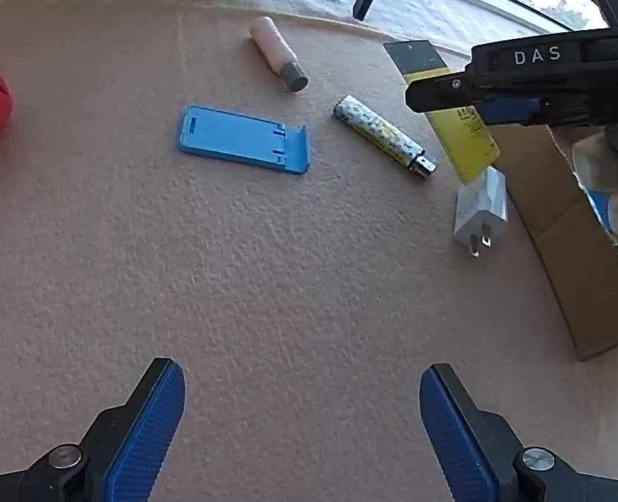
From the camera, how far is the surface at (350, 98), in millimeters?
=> Looks like 310 mm.
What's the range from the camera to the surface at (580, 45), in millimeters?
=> The depth is 147 mm.
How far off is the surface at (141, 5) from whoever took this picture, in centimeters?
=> I'd estimate 30.7 cm.
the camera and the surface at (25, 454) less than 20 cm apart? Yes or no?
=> yes
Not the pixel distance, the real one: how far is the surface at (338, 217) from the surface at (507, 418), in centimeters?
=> Just about 15.6 cm.
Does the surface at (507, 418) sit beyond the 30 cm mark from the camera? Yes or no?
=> no
